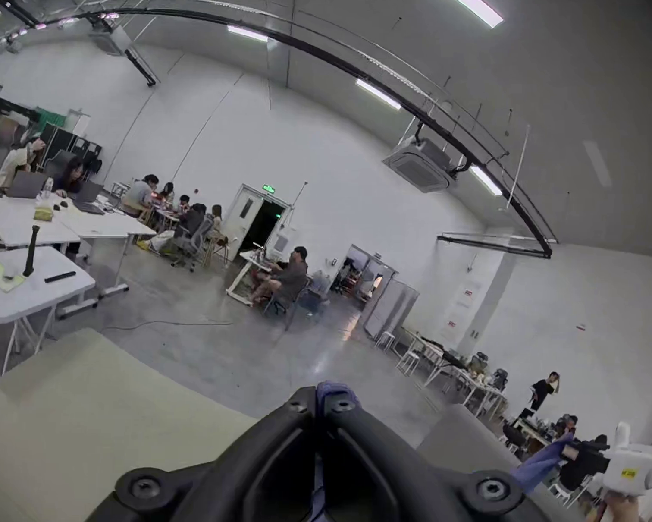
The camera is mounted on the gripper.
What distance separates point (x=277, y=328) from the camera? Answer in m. Maybe 3.814 m.
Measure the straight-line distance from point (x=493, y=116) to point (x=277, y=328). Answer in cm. It comes to 556.7 cm.
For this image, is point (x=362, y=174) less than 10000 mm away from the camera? yes
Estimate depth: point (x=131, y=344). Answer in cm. It's 149.9 cm away.
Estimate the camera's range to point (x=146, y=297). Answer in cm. The depth is 228.6 cm.
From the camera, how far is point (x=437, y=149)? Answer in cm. Estimated at 321.1 cm.
